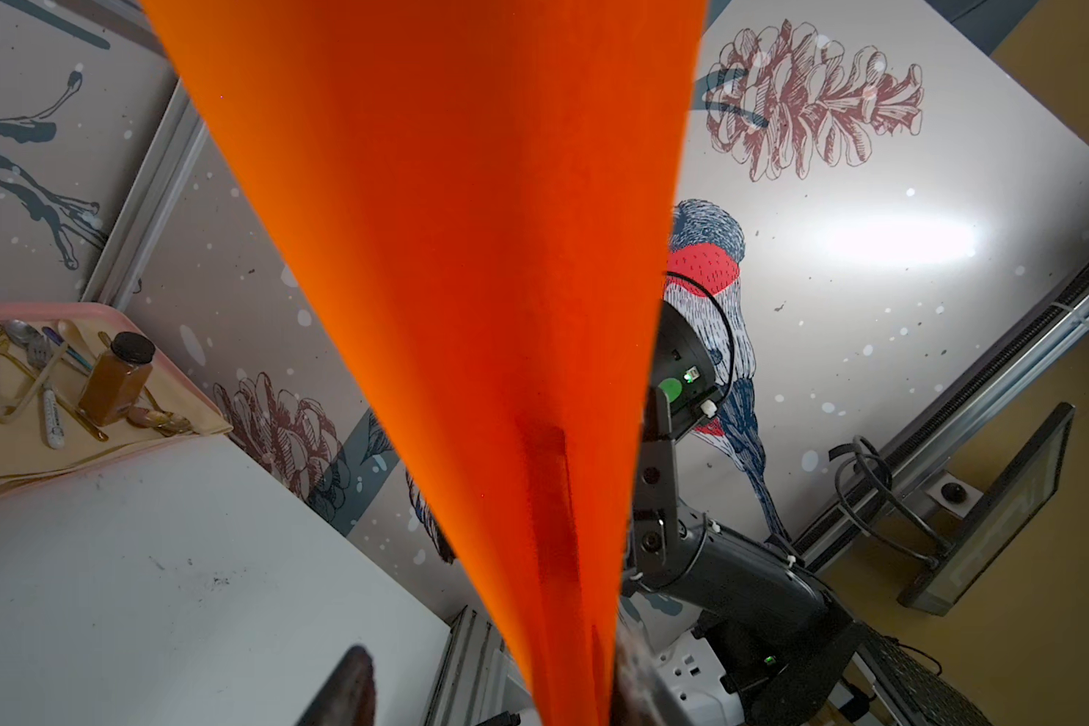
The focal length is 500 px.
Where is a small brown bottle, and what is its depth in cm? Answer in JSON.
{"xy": [126, 363], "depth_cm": 57.8}
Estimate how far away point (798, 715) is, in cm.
39.8
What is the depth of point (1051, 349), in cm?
56.6
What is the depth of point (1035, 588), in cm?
69.4
